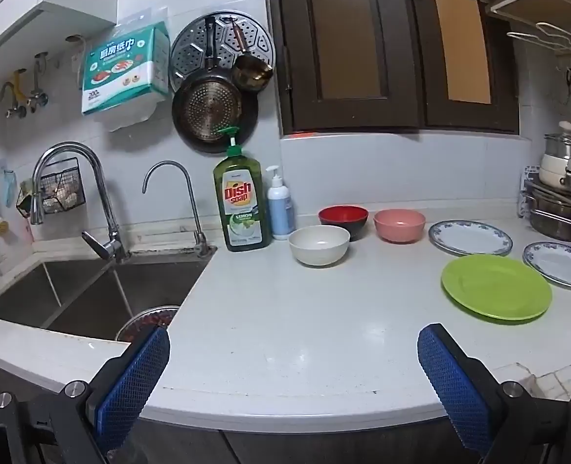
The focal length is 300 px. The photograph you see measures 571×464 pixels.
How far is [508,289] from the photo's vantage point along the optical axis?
412mm

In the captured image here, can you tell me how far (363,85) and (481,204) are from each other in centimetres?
46.4

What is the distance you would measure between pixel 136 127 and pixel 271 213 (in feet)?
1.481

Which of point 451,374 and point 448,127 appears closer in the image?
point 451,374

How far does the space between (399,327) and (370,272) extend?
0.543 feet

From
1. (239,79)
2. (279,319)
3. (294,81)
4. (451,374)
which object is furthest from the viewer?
(294,81)

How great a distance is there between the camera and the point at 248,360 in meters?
0.367

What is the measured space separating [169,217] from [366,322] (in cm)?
62.7

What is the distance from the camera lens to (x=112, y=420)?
6.0 cm

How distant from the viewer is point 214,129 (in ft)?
2.185

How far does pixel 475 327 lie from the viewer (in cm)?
35.6

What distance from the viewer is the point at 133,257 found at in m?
0.775

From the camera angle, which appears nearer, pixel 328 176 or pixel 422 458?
pixel 422 458

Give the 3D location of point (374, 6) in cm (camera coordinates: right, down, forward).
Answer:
(22.5, -58.8, 59.4)

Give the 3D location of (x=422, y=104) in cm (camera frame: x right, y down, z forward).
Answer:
(37.3, -35.2, 71.2)

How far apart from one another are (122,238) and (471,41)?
117.7cm

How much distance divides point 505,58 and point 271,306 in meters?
0.965

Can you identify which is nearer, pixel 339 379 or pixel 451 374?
pixel 451 374

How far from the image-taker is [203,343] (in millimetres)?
407

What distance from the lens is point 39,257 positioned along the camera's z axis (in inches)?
33.95

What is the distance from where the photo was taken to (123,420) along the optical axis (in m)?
0.066

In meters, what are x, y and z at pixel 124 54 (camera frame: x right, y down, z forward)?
(-0.394, -0.433, 0.561)

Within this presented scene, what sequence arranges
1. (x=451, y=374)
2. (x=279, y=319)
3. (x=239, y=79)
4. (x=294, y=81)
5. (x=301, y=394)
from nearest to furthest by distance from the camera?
(x=451, y=374), (x=301, y=394), (x=279, y=319), (x=239, y=79), (x=294, y=81)
